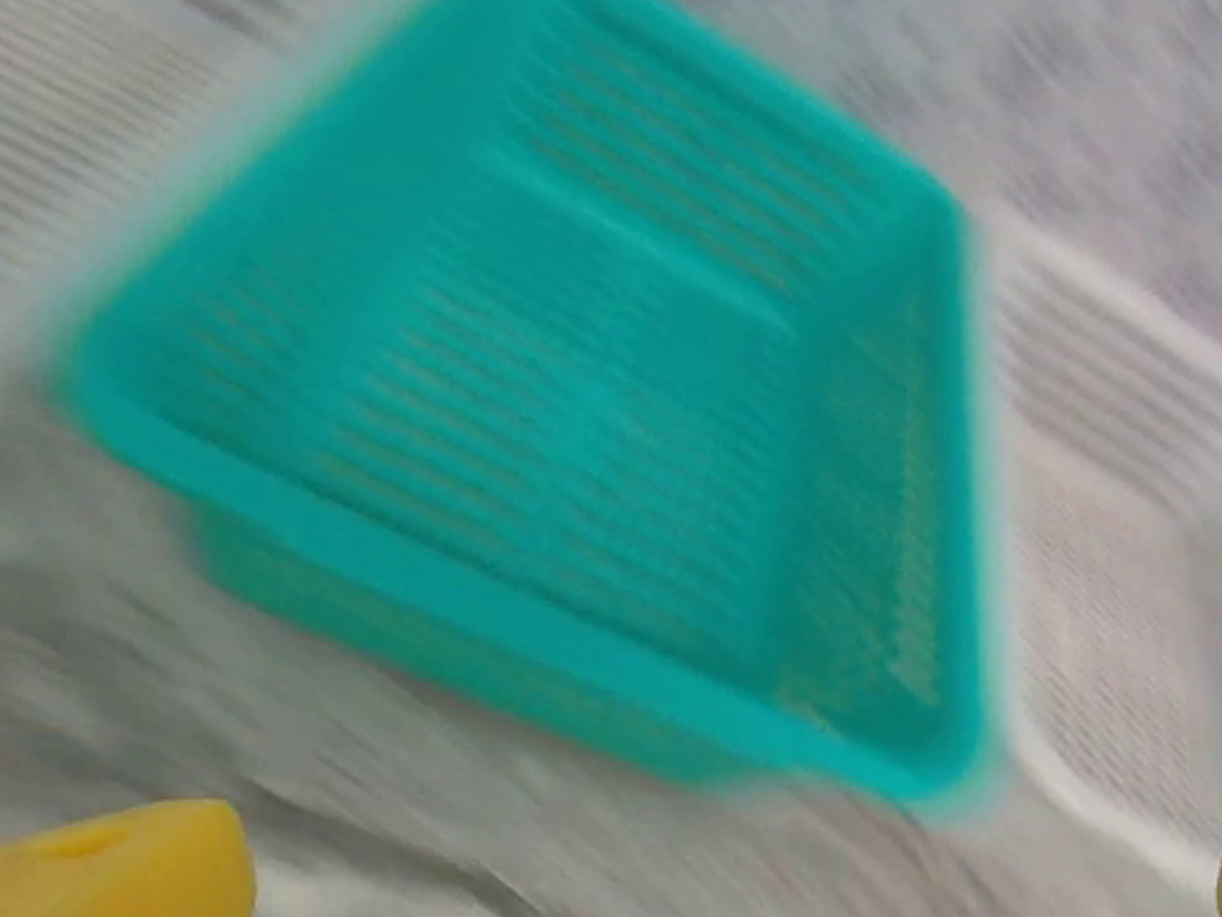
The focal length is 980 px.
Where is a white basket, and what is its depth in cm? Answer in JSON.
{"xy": [1220, 643], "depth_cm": 53.6}
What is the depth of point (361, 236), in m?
0.370
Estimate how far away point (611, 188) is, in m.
0.501
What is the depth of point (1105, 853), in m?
0.299
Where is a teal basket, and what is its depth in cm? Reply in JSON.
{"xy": [553, 381], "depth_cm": 42.3}
